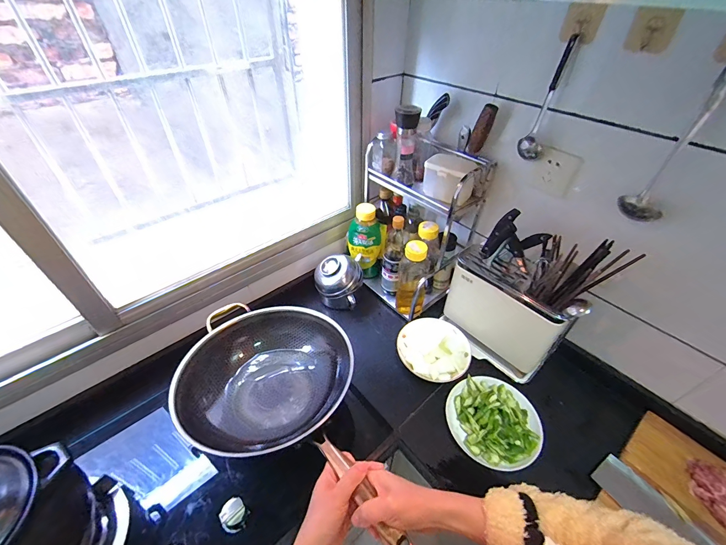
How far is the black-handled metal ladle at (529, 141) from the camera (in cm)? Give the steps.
Opposite edges: (572, 34), (530, 160)
Actual span ≈ 25.8 cm
Apparent span = √((572 − 530)² + (160 − 34)²) = 133 px
Focal length ≈ 320 px
Depth = focal length × actual span / apparent span = 320 × 25.8 / 133 = 62.1 cm
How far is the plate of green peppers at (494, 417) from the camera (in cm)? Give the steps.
Opposite edges: (446, 422), (541, 422)
Actual span ≈ 20.6 cm
Apparent span = 541 − 446 = 95 px
Depth = focal length × actual span / apparent span = 320 × 20.6 / 95 = 69.4 cm
